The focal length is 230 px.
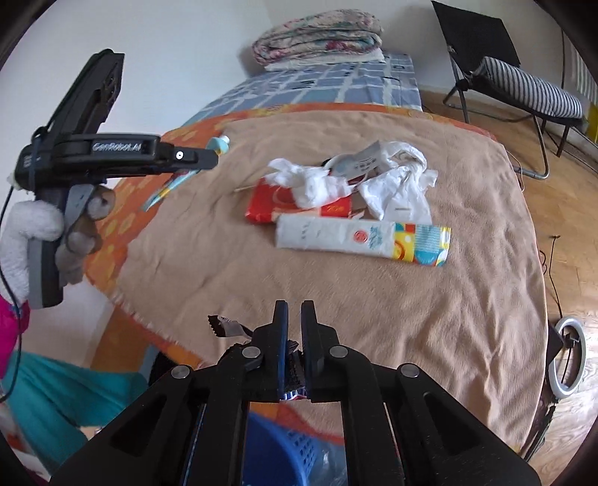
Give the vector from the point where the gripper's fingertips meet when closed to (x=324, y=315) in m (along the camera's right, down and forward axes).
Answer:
(0.029, 0.030, 0.090)

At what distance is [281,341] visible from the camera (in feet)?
0.270

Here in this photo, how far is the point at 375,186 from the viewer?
254mm

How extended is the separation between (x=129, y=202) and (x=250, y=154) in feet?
1.329

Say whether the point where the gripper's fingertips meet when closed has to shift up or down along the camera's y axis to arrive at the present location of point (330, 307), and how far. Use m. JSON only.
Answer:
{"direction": "down", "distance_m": 0.022}

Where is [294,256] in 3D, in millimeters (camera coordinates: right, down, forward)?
(0, 10, 265)

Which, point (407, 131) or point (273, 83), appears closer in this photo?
point (407, 131)

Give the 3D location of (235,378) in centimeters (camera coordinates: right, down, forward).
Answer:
(-1.8, 4.0, 6.1)

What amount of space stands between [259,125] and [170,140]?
0.466 meters

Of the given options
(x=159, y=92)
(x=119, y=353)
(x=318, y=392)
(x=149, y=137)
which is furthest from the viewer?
(x=159, y=92)

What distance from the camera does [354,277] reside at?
0.765ft

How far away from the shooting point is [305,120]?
0.446 metres

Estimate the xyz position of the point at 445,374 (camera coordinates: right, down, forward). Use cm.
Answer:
(14.2, 11.8, 15.7)

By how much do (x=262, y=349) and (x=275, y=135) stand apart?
0.445m

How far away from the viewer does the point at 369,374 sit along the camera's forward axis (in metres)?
0.063

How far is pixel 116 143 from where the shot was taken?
0.322 feet

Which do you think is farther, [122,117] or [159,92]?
[159,92]

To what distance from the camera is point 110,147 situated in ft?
0.315

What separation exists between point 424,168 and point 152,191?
1.931 feet

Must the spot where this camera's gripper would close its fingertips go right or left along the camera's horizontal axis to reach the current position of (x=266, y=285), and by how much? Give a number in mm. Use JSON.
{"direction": "left", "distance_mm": 32}

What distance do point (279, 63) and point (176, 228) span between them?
1.232m

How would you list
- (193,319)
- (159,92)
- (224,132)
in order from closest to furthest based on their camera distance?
(193,319), (224,132), (159,92)

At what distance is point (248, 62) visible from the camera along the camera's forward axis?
1.116m

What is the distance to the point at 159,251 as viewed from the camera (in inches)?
13.13

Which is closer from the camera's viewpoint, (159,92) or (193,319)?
(193,319)

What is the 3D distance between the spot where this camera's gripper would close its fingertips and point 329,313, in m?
0.100

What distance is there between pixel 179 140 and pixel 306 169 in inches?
25.35
